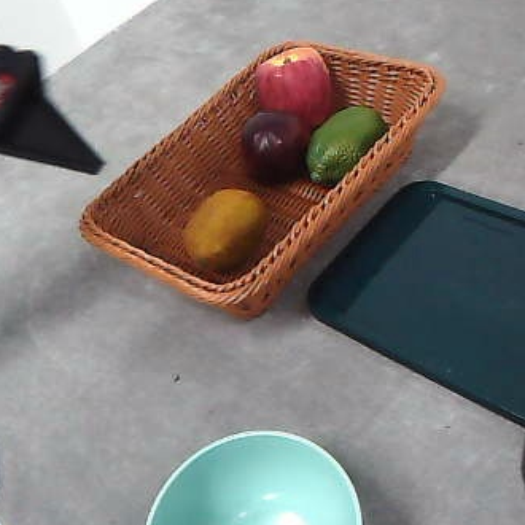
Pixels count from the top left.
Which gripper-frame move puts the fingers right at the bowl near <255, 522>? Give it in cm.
About 0.3 centimeters left, 21.6 centimeters down and 24.2 centimeters forward.

